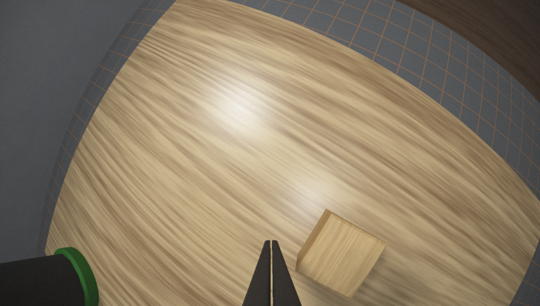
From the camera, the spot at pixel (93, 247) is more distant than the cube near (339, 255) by 2.8 in.
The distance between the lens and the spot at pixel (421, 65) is 6.8 in.
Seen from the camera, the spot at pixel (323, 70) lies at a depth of 7.3 in.
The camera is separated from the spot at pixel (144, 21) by 9.3 in.
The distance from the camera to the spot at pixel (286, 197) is 6.8 in.
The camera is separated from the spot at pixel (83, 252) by 7.6 in.
